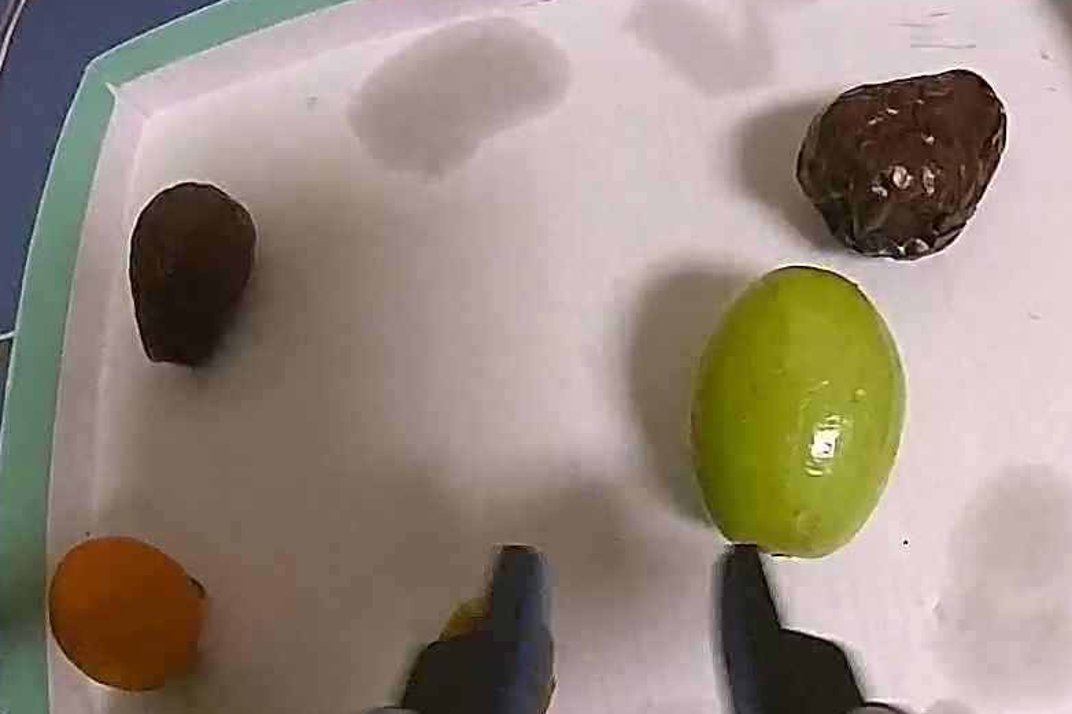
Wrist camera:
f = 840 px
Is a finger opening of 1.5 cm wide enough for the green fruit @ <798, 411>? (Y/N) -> N
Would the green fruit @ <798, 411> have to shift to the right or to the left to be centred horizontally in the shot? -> left
